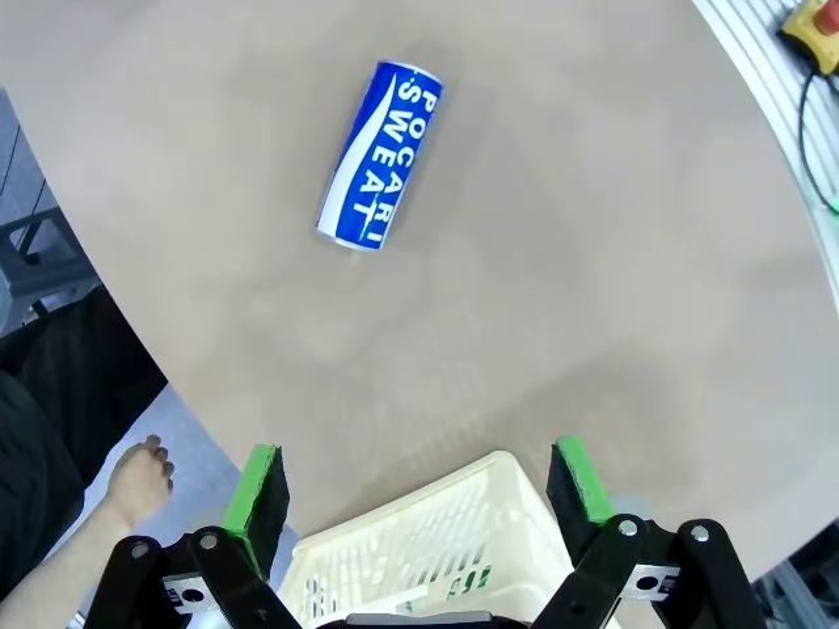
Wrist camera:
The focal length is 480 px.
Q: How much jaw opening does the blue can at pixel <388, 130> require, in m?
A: Roughly 0.049 m.
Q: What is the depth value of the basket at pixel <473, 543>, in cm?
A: Roughly 31.4 cm.
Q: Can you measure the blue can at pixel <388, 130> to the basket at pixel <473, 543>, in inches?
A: Roughly 11.5 in.
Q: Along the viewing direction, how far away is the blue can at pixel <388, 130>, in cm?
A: Roughly 30.0 cm.
